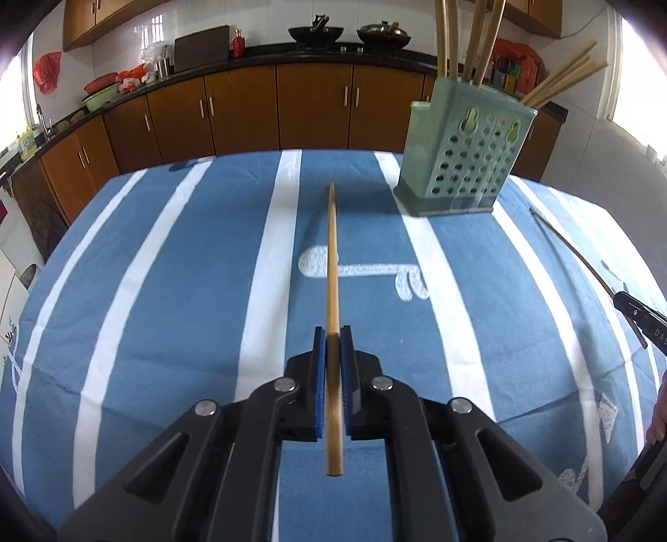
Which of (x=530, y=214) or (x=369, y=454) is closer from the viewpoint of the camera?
(x=369, y=454)

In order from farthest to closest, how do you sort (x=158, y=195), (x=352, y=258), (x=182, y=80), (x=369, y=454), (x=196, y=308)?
(x=182, y=80) > (x=158, y=195) > (x=352, y=258) > (x=196, y=308) > (x=369, y=454)

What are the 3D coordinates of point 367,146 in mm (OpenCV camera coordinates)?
(194, -709, 1310)

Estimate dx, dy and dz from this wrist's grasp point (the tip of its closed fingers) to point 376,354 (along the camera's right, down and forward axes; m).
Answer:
(0.027, 0.016, 0.023)

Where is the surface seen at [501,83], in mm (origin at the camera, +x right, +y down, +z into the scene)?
(1239, -1389, 1174)

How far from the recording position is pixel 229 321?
162 mm

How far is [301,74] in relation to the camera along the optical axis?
3.194ft

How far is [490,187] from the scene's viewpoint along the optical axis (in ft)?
0.80

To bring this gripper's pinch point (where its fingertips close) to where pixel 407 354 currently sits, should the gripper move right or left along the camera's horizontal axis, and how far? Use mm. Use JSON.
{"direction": "right", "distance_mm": 48}

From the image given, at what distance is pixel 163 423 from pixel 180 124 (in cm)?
152.4

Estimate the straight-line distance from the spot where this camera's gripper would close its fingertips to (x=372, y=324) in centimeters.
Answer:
4.5

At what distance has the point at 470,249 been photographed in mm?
223

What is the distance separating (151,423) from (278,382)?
0.12 m

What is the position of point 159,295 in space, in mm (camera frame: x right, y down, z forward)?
(-138, 19, 171)

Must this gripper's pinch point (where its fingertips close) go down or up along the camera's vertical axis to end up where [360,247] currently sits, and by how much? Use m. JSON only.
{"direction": "up", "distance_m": 0.055}

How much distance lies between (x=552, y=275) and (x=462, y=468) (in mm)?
271

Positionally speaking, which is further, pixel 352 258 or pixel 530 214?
pixel 530 214

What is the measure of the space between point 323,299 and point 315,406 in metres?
0.11

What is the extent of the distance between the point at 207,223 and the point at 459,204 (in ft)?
0.87

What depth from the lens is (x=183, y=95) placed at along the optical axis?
940 millimetres

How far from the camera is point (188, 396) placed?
0.12m

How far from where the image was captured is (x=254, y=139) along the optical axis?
1223 mm

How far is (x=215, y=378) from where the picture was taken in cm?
13.5

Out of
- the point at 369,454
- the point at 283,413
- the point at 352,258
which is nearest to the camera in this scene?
the point at 283,413

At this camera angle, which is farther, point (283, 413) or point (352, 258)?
point (352, 258)

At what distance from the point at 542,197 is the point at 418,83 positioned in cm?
108.9

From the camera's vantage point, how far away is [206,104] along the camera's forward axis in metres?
1.01
